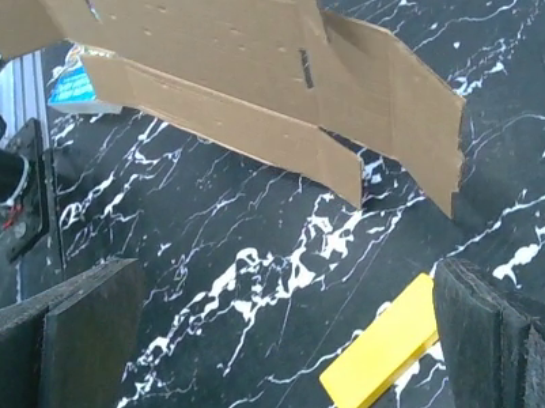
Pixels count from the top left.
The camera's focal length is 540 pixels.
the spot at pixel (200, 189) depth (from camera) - 460 millimetres.
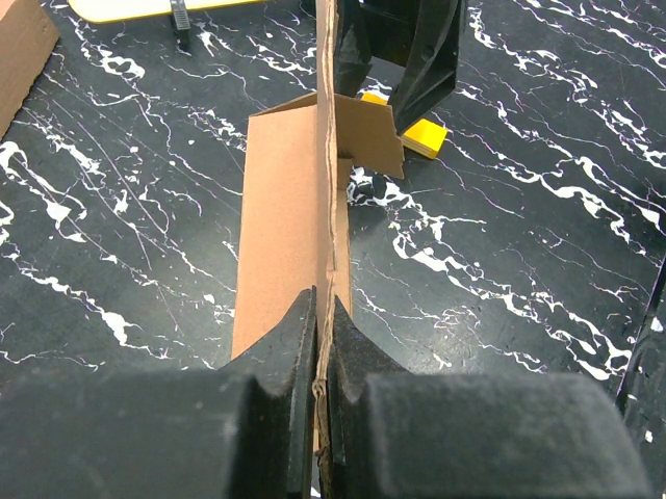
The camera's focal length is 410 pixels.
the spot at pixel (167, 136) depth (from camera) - 363 millimetres.
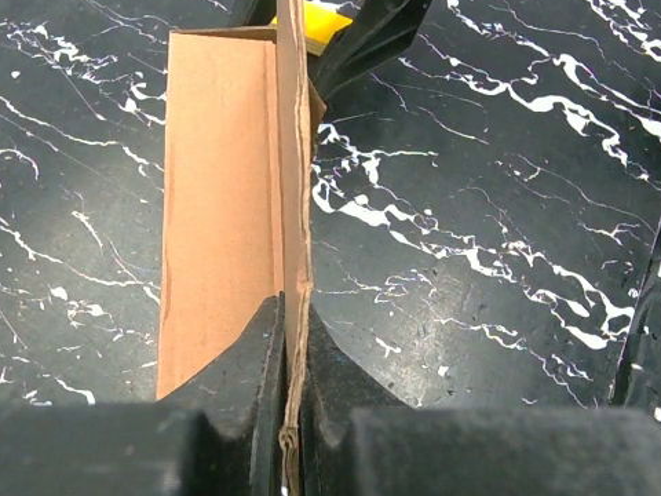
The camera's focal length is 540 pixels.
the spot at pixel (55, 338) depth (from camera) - 277 millimetres.
